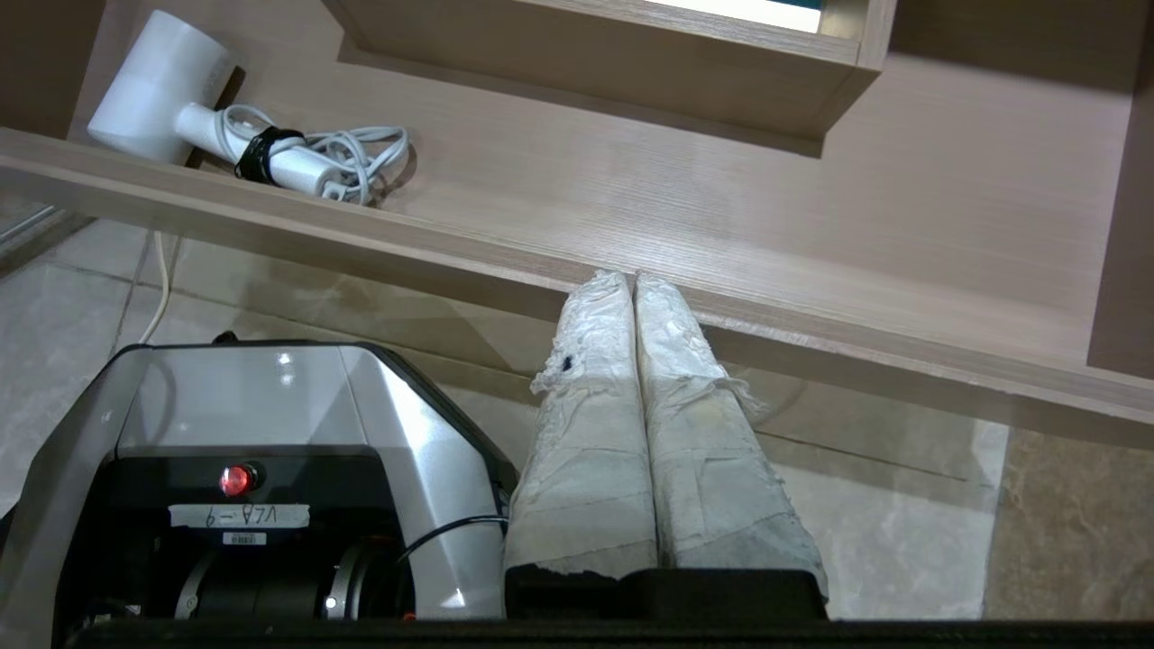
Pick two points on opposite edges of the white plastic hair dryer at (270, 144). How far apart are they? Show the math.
Real size ≈ 22.0 cm
Edges: (119, 70), (369, 193)
Apparent size = √((369 − 119)² + (193 − 70)²) = 279 px
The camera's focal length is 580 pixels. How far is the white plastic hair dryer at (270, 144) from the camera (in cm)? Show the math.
Distance = focal length × real size ÷ apparent size = 580 × 22.0 ÷ 279 = 45.7 cm
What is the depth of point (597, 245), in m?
0.504
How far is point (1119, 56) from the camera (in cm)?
50.2
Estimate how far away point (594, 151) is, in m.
0.510
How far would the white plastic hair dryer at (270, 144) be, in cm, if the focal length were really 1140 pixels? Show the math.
Distance = focal length × real size ÷ apparent size = 1140 × 22.0 ÷ 279 = 89.9 cm
